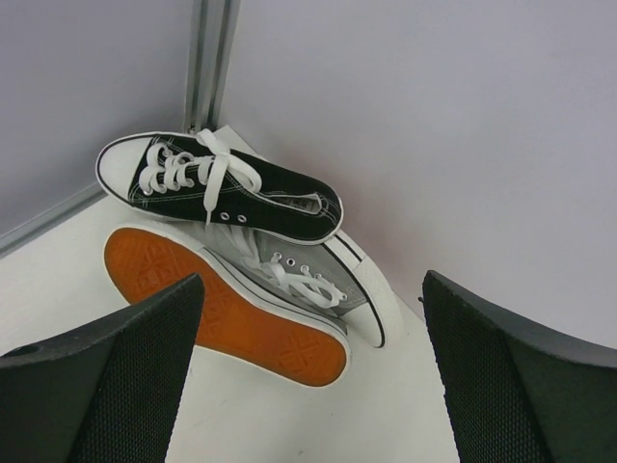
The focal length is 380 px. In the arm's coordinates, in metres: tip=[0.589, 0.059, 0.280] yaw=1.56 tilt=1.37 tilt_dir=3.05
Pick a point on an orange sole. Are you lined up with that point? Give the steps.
Orange sole: at (145, 262)
Spot straight below the gripper: (215, 366)
Gap right in the picture ≈ -0.077 m
Gap up in the picture ≈ 0.080 m
Picture right, in the arm's axes = (cos(yaw), sin(yaw)) = (cos(1.56), sin(1.56)) = (0.011, 1.000)
Picture up, in the arm's axes = (-sin(yaw), cos(yaw)) = (-1.000, 0.011)
Move = gap right * picture right + gap up * picture up = -0.077 * (0.011, 1.000) + 0.080 * (-1.000, 0.011) = (-0.081, -0.076) m
New position = tip + move = (0.589, 0.059) + (-0.081, -0.076) = (0.508, -0.017) m
Length of the move = sqrt((-0.081)^2 + (-0.076)^2) = 0.111 m
Lined up (within 0.02 m)? 0.111 >= 0.02, so no
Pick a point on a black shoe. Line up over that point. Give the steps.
Black shoe: at (170, 176)
Spot straight below the gripper: (215, 366)
Gap right in the picture ≈ -0.069 m
Gap up in the picture ≈ 0.148 m
Picture right, in the arm's axes = (cos(yaw), sin(yaw)) = (cos(1.56), sin(1.56)) = (0.011, 1.000)
Picture up, in the arm's axes = (-sin(yaw), cos(yaw)) = (-1.000, 0.011)
Move = gap right * picture right + gap up * picture up = -0.069 * (0.011, 1.000) + 0.148 * (-1.000, 0.011) = (-0.149, -0.067) m
New position = tip + move = (0.589, 0.059) + (-0.149, -0.067) = (0.440, -0.008) m
Length of the move = sqrt((-0.149)^2 + (-0.067)^2) = 0.163 m
Lined up before moving (within 0.02 m)? 0.163 >= 0.02, so no
